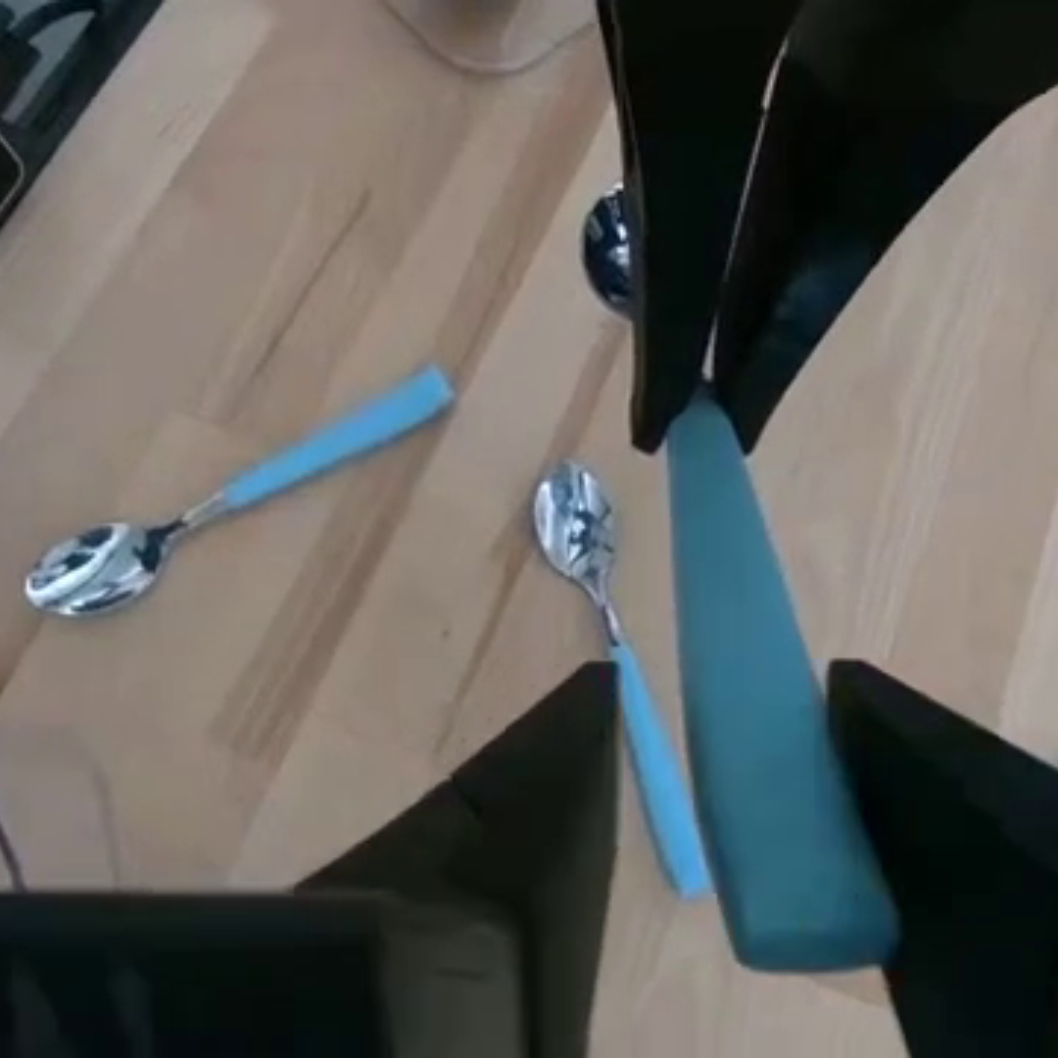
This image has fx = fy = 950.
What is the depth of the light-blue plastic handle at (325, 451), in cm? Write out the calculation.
Real size ≈ 9.0 cm
Edges: (228, 507), (447, 382)
Size in the image = sqrt((447 - 228)^2 + (507 - 382)^2) = 252 px
Distance = focal length * real size / size in the image = 950 * 9.0 / 252 = 33.9 cm
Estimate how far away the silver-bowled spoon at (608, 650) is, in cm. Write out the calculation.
Real size ≈ 15.3 cm
Edges: (558, 466), (674, 886)
Size in the image = sqrt((674 - 558)^2 + (886 - 466)^2) = 436 px
Distance = focal length * real size / size in the image = 950 * 15.3 / 436 = 33.3 cm
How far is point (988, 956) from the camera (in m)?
0.068
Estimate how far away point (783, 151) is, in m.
0.121
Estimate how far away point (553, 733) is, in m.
0.083
